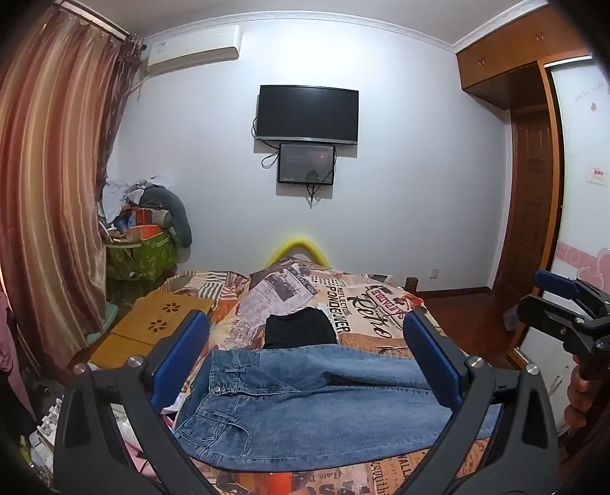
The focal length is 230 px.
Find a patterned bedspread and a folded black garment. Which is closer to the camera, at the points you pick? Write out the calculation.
Patterned bedspread: pixel (366, 305), depth: about 85.8 cm
Folded black garment: pixel (299, 329), depth: about 68.9 cm
Depths: 68.9 < 85.8
Closer: folded black garment
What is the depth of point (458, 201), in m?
1.76
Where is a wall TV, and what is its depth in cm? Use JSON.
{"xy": [307, 112], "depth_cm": 147.6}
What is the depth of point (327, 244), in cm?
182.6
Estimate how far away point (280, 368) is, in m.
0.51
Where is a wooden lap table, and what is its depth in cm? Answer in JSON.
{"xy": [153, 324], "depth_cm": 70.7}
